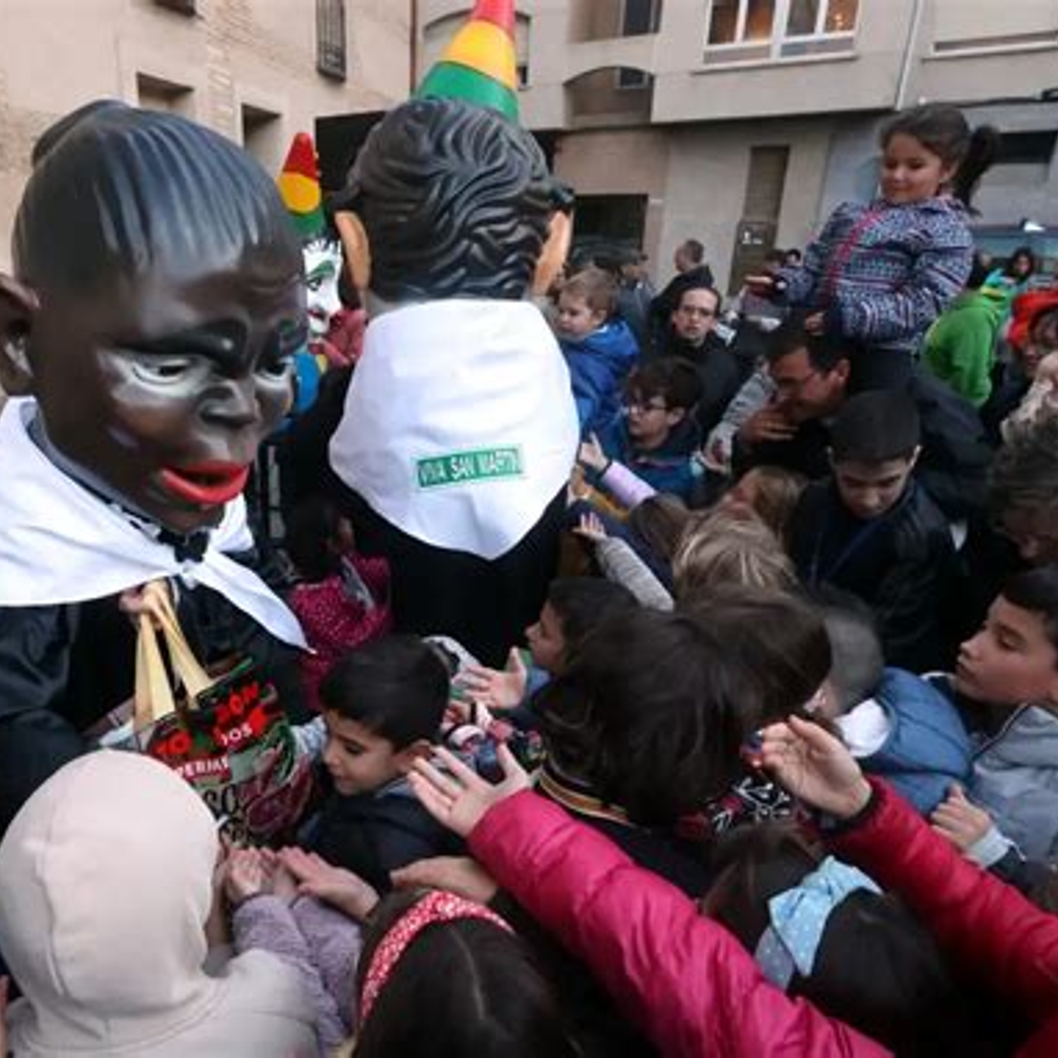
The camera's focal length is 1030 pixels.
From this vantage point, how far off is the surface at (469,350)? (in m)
1.7
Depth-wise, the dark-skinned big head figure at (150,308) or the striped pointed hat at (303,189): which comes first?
dark-skinned big head figure
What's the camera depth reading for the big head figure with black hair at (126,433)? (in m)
1.3
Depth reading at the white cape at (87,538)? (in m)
1.4
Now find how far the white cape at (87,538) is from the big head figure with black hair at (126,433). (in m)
0.2
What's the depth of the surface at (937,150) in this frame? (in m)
2.5
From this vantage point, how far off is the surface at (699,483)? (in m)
3.2
